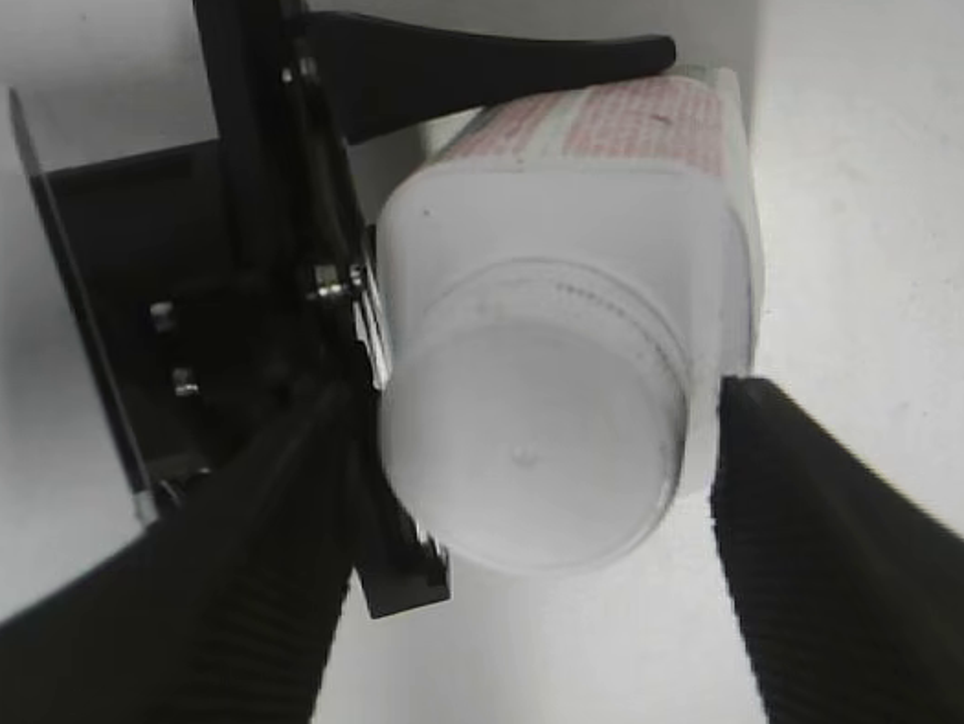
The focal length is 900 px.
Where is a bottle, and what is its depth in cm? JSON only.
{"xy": [571, 254], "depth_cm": 11.8}
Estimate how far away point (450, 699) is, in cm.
30.1
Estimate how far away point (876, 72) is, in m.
0.201
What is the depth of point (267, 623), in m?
0.086
